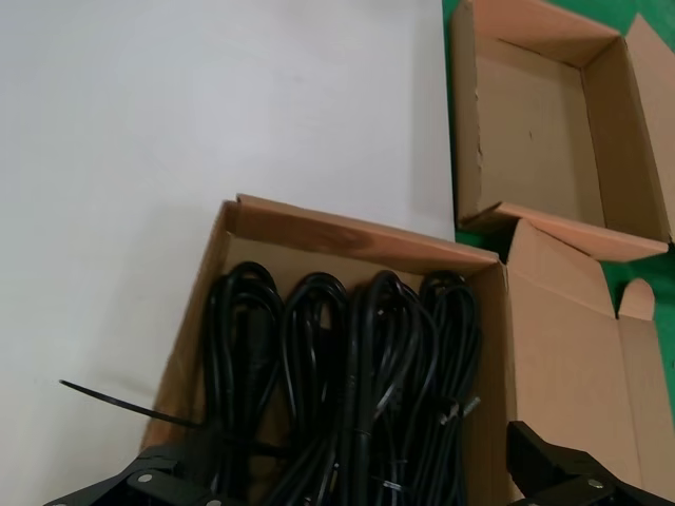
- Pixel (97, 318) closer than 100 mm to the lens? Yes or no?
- No
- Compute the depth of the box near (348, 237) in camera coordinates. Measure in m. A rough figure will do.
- Roughly 0.27 m.
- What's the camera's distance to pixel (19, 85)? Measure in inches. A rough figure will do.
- 10 in, roughly.
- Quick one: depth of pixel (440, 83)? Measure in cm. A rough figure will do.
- The depth is 39 cm.
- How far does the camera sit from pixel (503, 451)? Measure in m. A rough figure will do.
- Estimated at 0.25 m.
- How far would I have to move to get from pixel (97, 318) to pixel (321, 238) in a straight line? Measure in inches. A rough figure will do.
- About 6 in.
